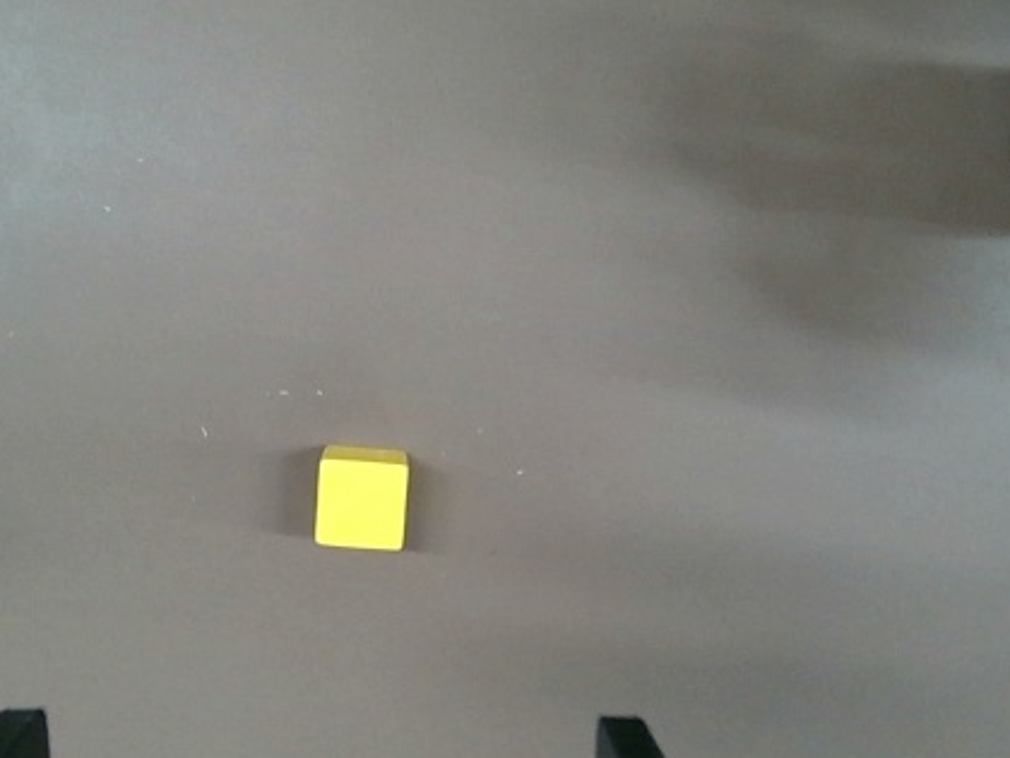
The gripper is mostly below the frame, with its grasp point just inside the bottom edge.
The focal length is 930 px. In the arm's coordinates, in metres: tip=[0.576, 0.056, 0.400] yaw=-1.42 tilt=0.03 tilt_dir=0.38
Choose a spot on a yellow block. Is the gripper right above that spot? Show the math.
Yellow block: at (364, 482)
Where the gripper would land: (373, 440)
Offset right in the image: about -0.005 m
Offset up in the image: about -0.017 m
Image right, in the arm's axes = (cos(yaw), sin(yaw)) = (cos(-1.42), sin(-1.42)) = (0.150, -0.989)
Image up, in the arm's axes = (-sin(yaw), cos(yaw)) = (0.989, 0.150)
Move = offset right * image right + offset up * image up = -0.005 * (0.150, -0.989) + (-0.017) * (0.989, 0.150) = (-0.018, 0.002) m
Target = tip + move = (0.576, 0.056) + (-0.018, 0.002) = (0.558, 0.058) m
Length of the move = sqrt((-0.018)^2 + 0.002^2) = 0.018 m
Lined up (within 0.02 m)? 0.018 < 0.02, so yes
